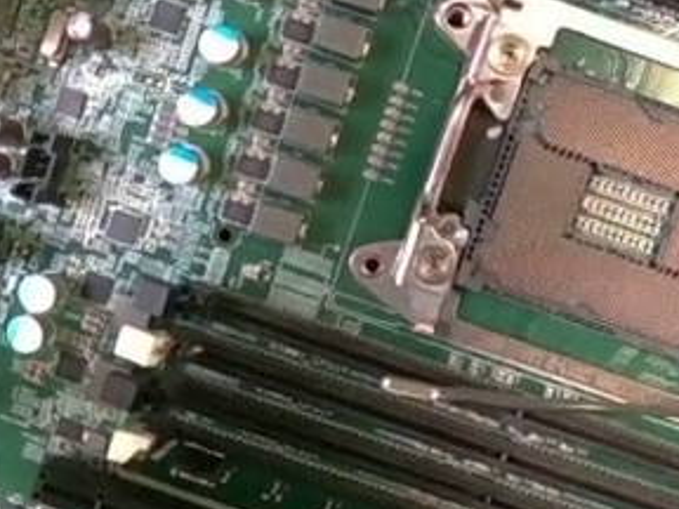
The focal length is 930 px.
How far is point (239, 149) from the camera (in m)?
0.202
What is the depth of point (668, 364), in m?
0.204
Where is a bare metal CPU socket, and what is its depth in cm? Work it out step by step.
Position in the image: (628, 203)
Endpoints: (587, 323), (661, 104)
Size in pixels = sqrt((661 - 587)^2 + (323 - 104)^2) = 231 px
Physical size: about 4.9 cm
Distance from the camera = focal length * physical size / size in pixels = 930 * 4.9 / 231 = 19.7 cm
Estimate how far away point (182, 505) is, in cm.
20.2
